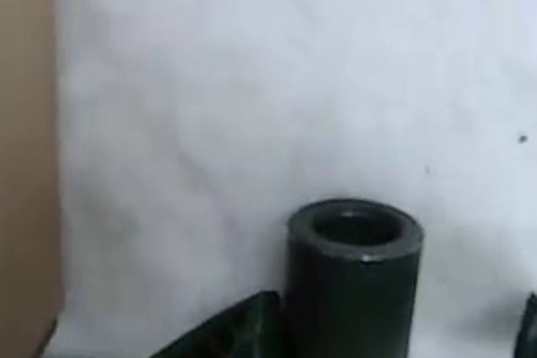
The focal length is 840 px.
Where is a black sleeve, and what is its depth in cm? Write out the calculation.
Position in the image: (349, 332)
Endpoints: (280, 326), (409, 343)
Size in pixels = √((409 − 280)² + (343 − 326)²) = 130 px
Physical size ≈ 1.8 cm
Distance from the camera = focal length × physical size / size in pixels = 840 × 1.8 / 130 = 11.6 cm
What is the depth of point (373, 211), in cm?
12.0
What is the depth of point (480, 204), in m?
0.12
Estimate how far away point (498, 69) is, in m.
0.11
